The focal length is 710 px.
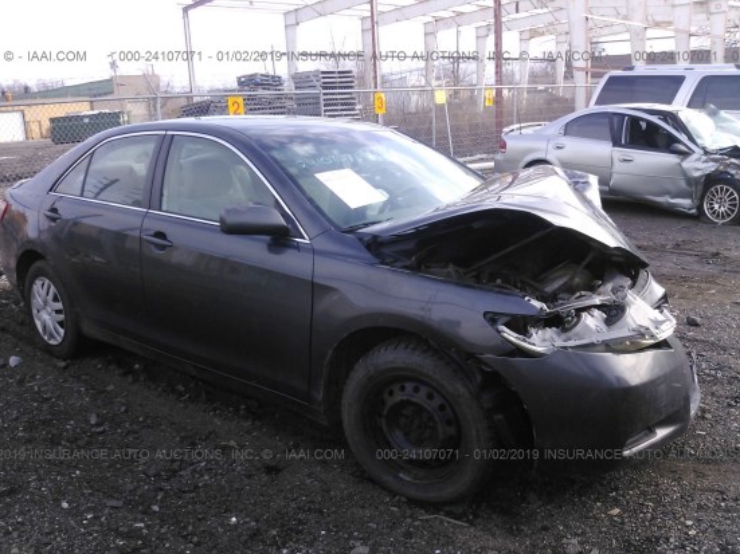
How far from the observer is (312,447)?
12.0 feet

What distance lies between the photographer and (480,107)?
18.1 m

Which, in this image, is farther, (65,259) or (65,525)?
(65,259)

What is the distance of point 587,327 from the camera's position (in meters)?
2.91

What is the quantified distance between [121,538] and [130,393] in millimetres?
1535

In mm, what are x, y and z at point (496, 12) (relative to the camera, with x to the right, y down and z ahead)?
(3134, -6567, 17728)

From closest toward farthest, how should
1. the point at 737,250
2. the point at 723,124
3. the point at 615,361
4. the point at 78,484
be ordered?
the point at 615,361 < the point at 78,484 < the point at 737,250 < the point at 723,124

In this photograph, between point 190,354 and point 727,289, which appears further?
point 727,289

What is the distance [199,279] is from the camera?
3.71m

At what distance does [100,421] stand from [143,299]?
2.41ft

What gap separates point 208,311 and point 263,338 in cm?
40

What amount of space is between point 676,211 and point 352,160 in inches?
284

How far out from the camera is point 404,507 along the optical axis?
3.09 metres

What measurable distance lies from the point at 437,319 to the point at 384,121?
1352 centimetres

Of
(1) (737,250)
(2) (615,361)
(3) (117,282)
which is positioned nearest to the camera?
(2) (615,361)

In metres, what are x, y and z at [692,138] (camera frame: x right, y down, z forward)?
(4.28, -1.83, 9.46)

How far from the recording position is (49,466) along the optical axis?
11.5 ft

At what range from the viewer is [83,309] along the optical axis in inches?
177

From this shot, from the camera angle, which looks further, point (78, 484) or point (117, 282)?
point (117, 282)

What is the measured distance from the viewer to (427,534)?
291cm

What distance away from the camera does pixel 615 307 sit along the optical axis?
3114 mm

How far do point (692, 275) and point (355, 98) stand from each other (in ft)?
39.3

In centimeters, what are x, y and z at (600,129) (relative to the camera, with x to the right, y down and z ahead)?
(334, -213, 1030)
